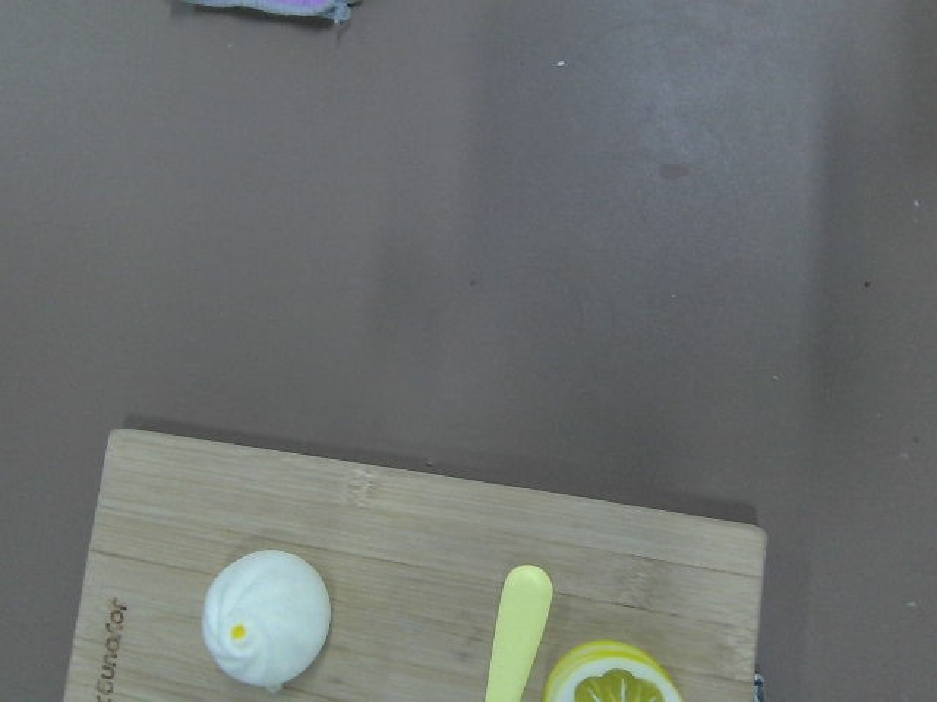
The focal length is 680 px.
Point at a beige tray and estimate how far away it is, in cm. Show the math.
Location: (415, 552)
Edges: (88, 563), (752, 662)
Size in the image = √((752 − 88)² + (662 − 563)²) = 671 px
Real size ≈ 32.9 cm
Distance = focal length × real size ÷ size in the image = 680 × 32.9 ÷ 671 = 33.3 cm
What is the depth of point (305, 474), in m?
0.338
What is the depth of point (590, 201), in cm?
34.3
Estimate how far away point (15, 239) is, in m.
0.404
